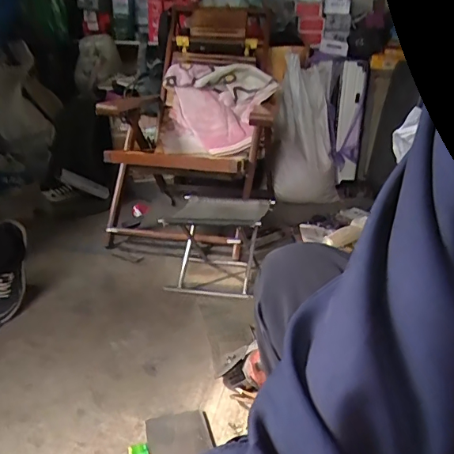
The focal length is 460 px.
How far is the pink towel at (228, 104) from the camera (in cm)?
156.0
